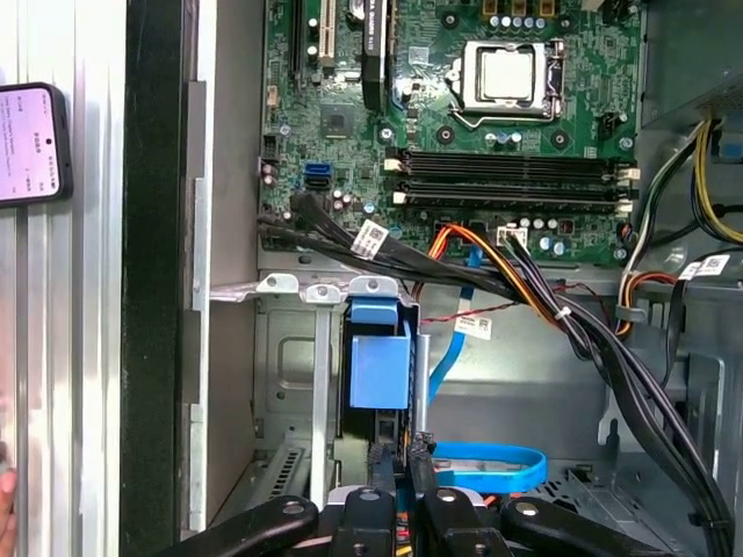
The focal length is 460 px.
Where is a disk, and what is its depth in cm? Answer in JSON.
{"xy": [380, 407], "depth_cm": 16.6}
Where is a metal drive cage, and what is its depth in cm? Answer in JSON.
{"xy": [297, 383], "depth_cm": 32.1}
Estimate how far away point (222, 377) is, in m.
0.247
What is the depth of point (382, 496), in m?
0.110
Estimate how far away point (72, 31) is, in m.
0.315
